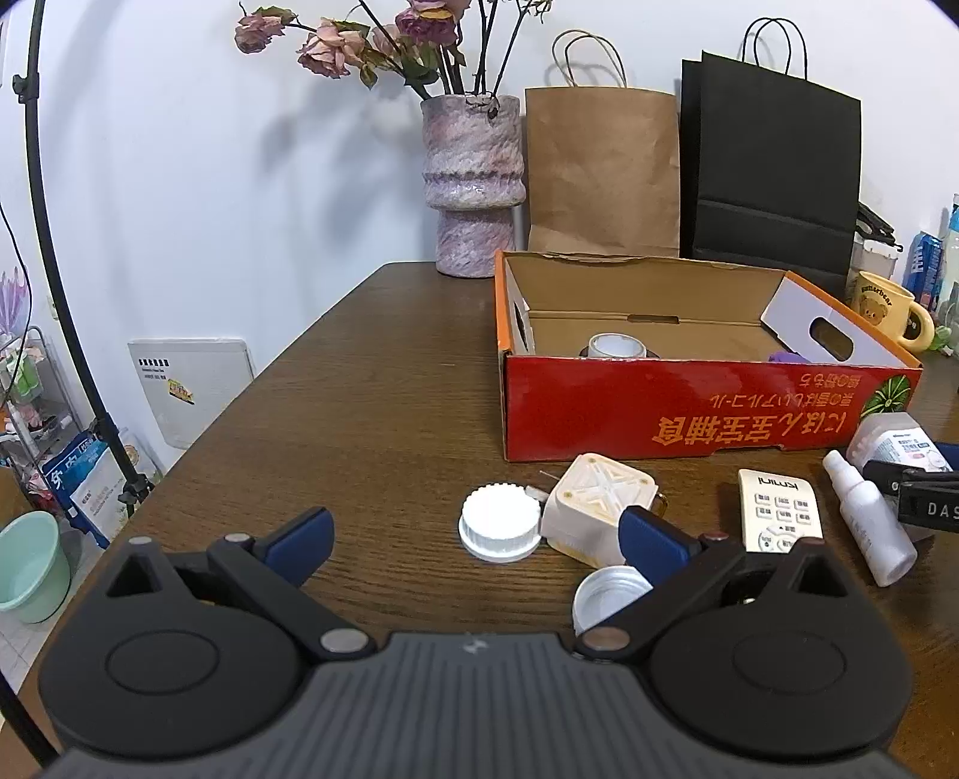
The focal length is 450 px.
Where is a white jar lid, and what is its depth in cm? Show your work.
Location: (501, 518)
Edges: (459, 522), (538, 524)
Span in the image = sqrt((538 - 459)^2 + (524 - 522)^2) = 79 px
True span: about 3.7 cm
Depth = focal length * true span / span in the image = 450 * 3.7 / 79 = 21.1 cm
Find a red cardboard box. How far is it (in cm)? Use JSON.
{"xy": [714, 323], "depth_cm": 44.2}
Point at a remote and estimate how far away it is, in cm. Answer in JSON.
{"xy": [780, 512], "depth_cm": 18.3}
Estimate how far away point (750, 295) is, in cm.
42.2
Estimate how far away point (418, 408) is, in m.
0.318
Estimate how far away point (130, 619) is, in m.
0.050
